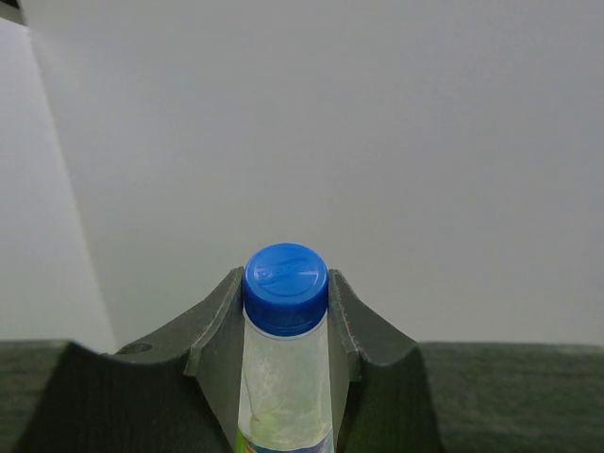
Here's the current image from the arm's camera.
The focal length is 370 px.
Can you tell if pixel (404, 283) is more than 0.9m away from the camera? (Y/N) N
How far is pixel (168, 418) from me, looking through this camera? 6.1cm
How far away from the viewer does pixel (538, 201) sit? 57.3cm
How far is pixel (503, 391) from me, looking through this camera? 3.2cm
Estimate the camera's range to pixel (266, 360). 14.8cm
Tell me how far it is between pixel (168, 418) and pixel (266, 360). 9.0cm
